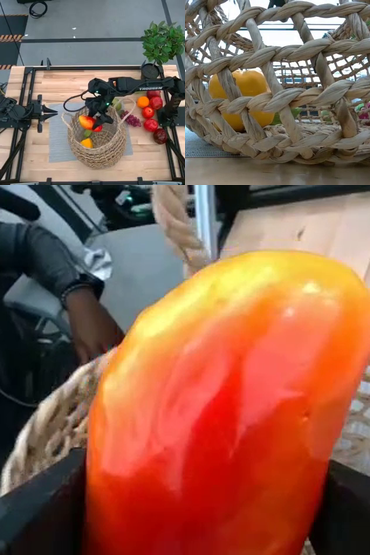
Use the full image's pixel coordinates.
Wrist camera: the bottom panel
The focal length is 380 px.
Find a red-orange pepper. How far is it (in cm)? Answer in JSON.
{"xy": [222, 432], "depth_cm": 7.1}
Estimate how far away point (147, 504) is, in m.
0.07
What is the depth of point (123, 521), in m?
0.08
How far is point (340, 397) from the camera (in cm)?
7.4
